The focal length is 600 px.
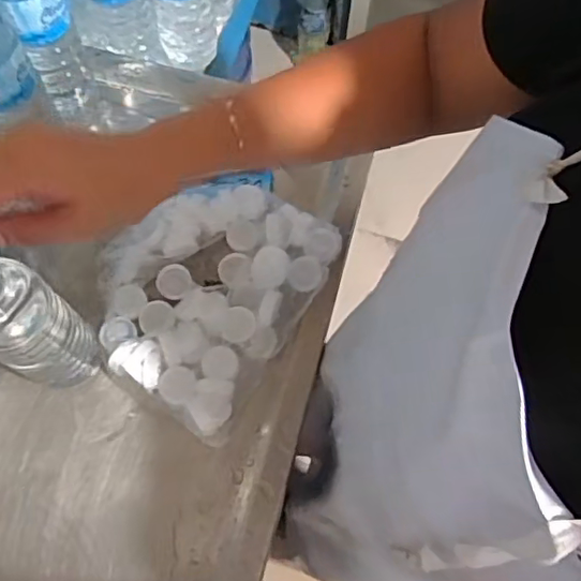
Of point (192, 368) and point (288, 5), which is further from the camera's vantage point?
point (288, 5)

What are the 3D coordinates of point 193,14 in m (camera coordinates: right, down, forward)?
(-0.106, -0.301, 0.655)

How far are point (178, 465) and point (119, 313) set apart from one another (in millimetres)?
143

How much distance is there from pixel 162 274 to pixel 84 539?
230mm

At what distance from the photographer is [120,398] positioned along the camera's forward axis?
1.693ft

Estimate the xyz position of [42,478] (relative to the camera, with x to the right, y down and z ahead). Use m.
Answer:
(-0.206, 0.156, 0.498)

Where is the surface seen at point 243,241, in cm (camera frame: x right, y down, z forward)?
(-4.3, -4.5, 55.7)

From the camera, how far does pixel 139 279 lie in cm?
54.1

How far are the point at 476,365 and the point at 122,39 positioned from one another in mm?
574

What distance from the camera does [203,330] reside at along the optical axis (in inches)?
20.35

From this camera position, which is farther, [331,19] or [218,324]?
[331,19]

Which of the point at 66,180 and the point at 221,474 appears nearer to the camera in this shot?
the point at 66,180

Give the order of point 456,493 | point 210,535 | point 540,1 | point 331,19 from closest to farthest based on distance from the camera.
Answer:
1. point 456,493
2. point 540,1
3. point 210,535
4. point 331,19

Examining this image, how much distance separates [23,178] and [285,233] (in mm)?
275

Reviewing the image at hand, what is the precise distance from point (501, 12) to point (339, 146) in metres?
0.129

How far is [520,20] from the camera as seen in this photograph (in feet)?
1.022

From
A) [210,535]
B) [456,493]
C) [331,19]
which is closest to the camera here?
[456,493]

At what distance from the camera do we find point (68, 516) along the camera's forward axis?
48.8 cm

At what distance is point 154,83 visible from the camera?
0.627 metres

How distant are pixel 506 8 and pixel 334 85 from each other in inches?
4.33

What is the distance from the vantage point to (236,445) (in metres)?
0.505

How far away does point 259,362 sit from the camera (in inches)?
20.57

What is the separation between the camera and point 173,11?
2.152 ft
